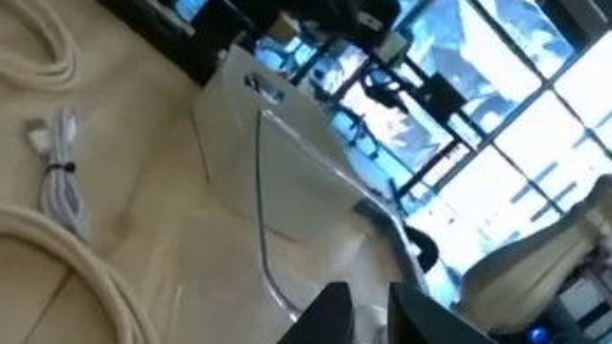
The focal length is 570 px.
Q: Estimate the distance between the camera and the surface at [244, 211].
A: 507 millimetres
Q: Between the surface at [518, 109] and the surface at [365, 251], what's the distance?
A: 3900 millimetres
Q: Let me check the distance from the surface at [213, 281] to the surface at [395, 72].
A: 4141 millimetres
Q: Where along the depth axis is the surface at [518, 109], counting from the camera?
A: 4225 millimetres
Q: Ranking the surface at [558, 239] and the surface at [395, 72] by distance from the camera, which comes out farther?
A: The surface at [395, 72]
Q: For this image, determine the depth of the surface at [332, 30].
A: 555 millimetres
